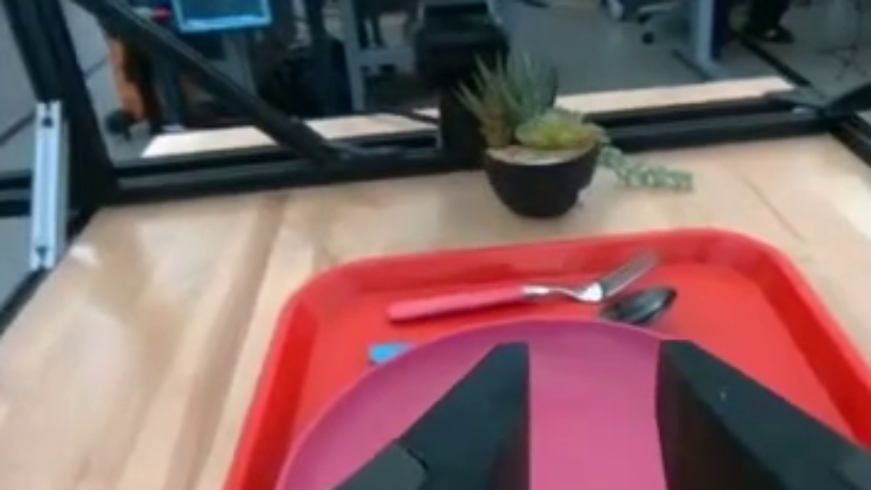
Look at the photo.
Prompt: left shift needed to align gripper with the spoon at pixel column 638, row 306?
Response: nope

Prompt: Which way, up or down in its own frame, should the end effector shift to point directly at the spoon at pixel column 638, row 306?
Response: down

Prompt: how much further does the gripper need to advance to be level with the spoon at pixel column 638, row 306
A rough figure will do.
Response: 37 cm

